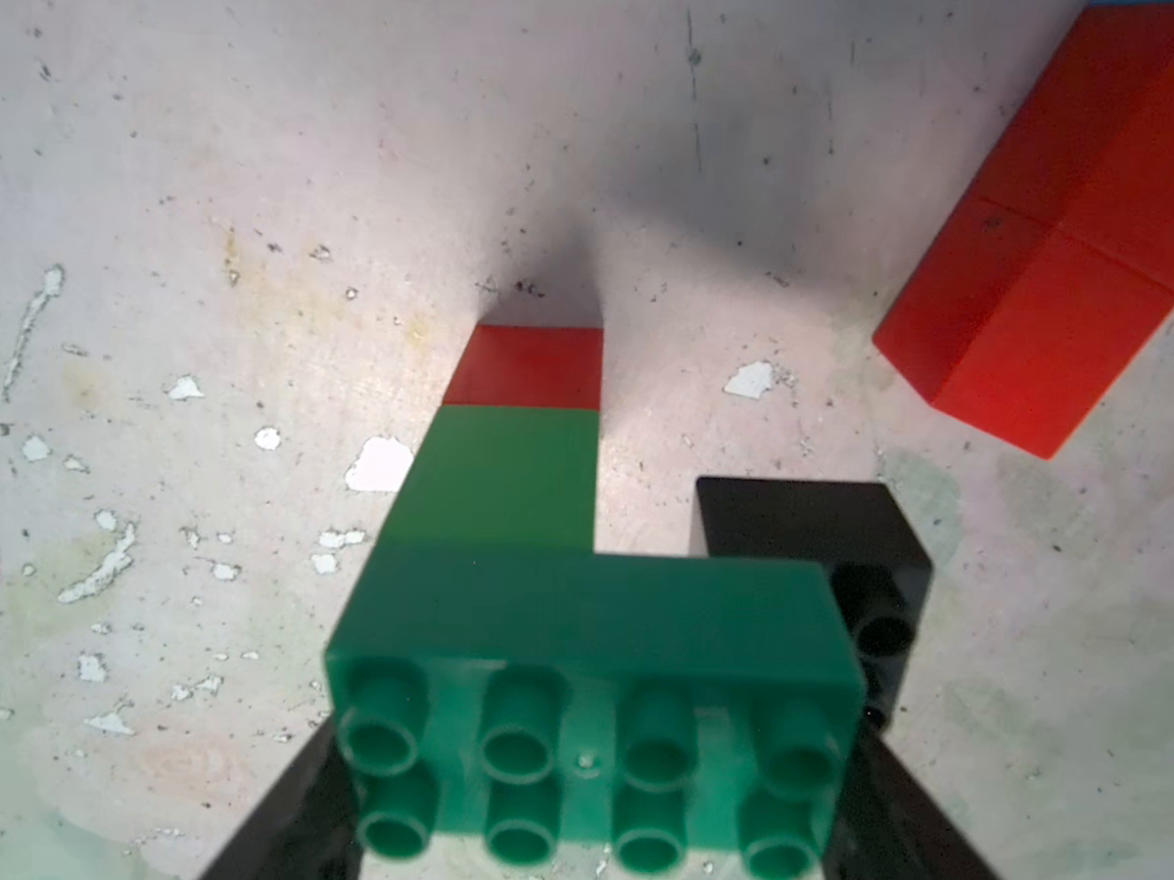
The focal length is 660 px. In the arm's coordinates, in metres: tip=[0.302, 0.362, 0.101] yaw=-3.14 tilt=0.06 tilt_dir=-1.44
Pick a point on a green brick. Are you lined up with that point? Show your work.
Green brick: pixel (587, 698)
Spot straight below the gripper: (578, 731)
Gap right in the picture ≈ 0.000 m
Gap up in the picture ≈ 0.025 m
Picture right, in the arm's axes = (cos(yaw), sin(yaw)) = (cos(-3.14), sin(-3.14)) = (-1.000, -0.002)
Picture up, in the arm's axes = (-sin(yaw), cos(yaw)) = (0.002, -1.000)
Move = gap right × picture right + gap up × picture up = 0.000 × (-1.000, -0.002) + 0.025 × (0.002, -1.000) = (0.000, -0.025) m
Goal = tip + move = (0.302, 0.362) + (0.000, -0.025) = (0.302, 0.337) m
Length of the move = √(0.000² + (-0.025)²) = 0.025 m
Lined up (within 0.02 m)? 0.025 ≥ 0.02, so no
